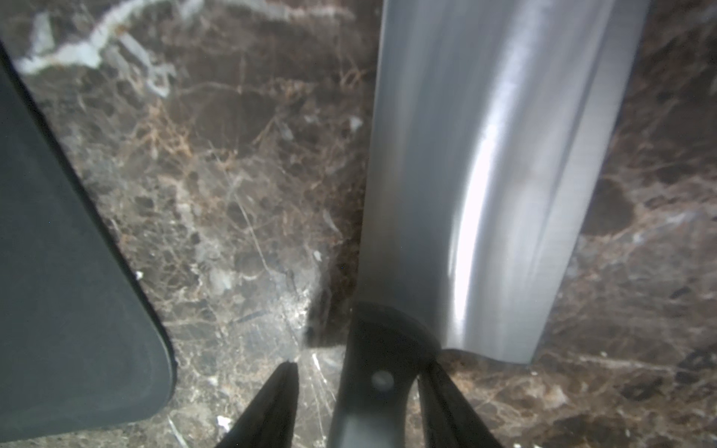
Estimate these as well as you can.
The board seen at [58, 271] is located 12.6 cm from the end effector's fingertips.
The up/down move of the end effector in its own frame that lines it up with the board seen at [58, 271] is 2.7 cm up.
